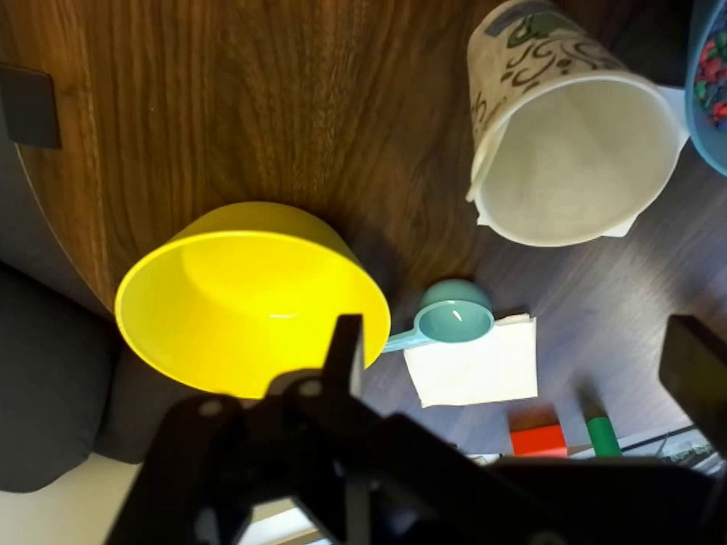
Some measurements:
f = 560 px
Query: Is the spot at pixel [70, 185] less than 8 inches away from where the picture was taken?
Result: No.
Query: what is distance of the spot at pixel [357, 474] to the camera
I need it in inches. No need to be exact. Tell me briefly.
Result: 4 inches or so.
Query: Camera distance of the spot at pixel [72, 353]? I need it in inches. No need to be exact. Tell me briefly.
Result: I'd say 56 inches.
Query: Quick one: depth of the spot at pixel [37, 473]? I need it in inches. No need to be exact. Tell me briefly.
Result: Roughly 57 inches.
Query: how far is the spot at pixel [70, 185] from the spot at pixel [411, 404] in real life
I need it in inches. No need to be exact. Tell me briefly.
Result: Approximately 15 inches.
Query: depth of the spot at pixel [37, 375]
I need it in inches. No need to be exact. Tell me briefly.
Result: The camera is 53 inches from the spot at pixel [37, 375].
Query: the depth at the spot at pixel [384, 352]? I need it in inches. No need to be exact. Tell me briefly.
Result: It's 20 inches away.
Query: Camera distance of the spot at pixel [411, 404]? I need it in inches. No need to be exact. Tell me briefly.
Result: I'd estimate 23 inches.
